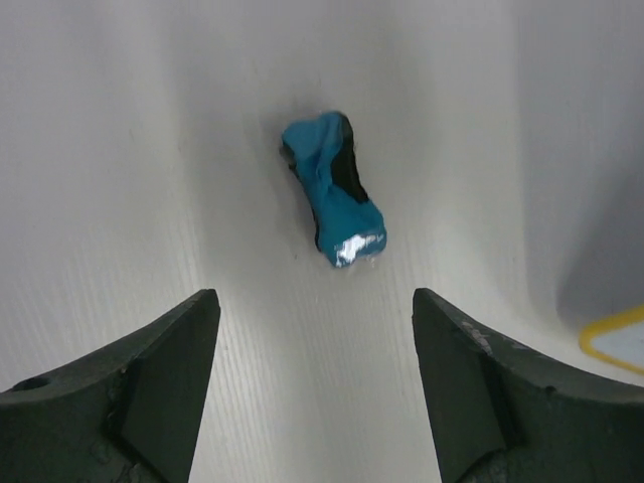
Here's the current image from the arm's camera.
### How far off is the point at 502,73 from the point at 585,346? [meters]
0.157 m

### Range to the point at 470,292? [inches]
9.8 in

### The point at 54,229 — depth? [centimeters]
21.7 cm

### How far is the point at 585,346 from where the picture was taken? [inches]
9.5 in

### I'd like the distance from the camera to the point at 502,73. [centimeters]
23.3 cm

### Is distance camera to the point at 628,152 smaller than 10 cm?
no

